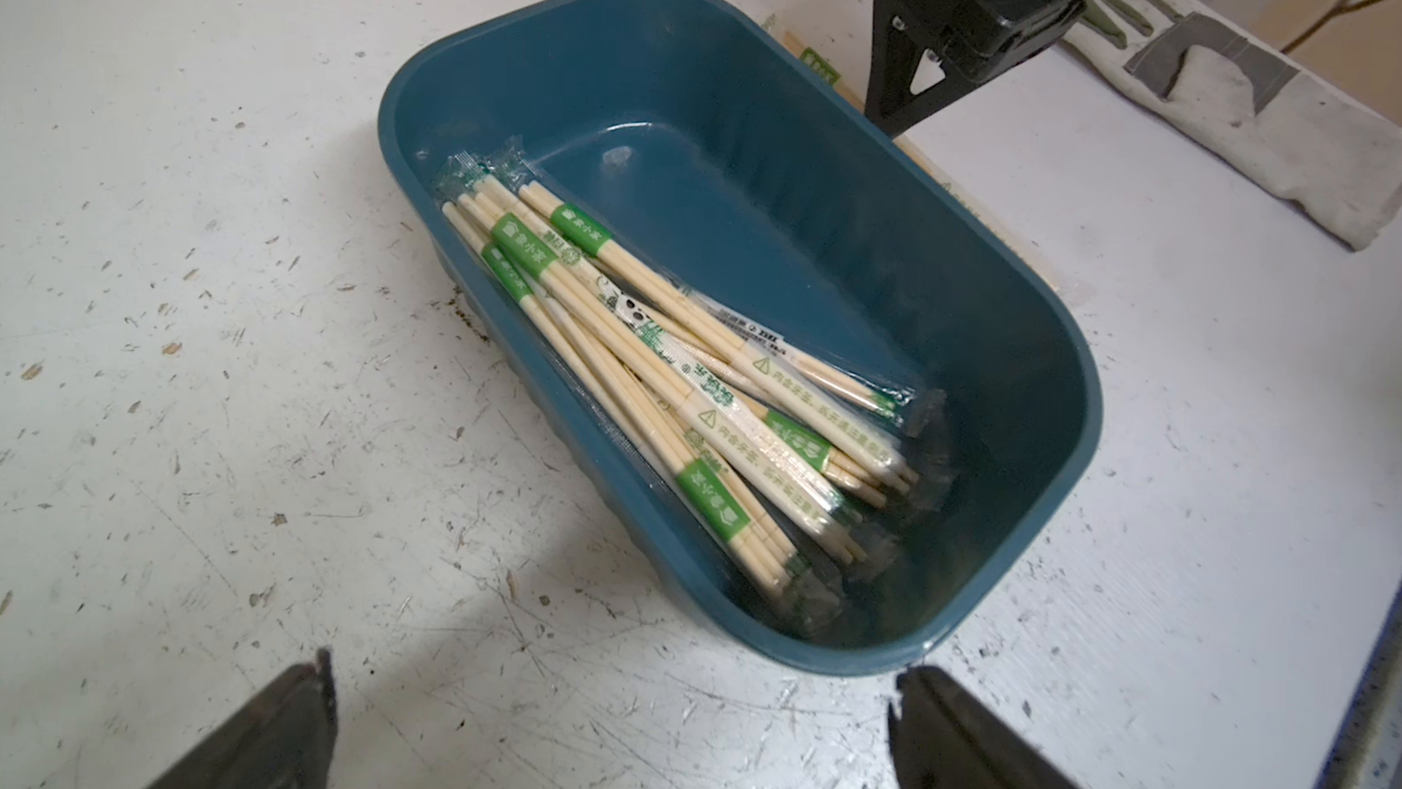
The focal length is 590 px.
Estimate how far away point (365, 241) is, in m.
0.26
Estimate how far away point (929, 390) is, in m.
0.25
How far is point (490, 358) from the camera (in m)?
0.24
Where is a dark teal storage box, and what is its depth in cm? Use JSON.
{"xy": [684, 130], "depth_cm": 31.0}
